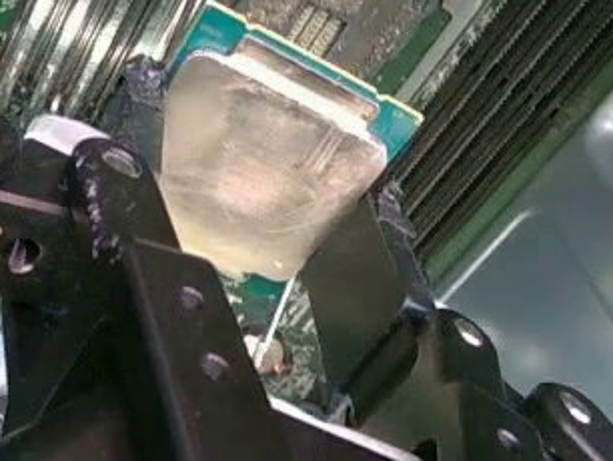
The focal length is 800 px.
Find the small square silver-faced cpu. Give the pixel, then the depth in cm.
(267, 151), 14 centimeters
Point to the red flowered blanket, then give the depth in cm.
No red flowered blanket in view, so I can't say.
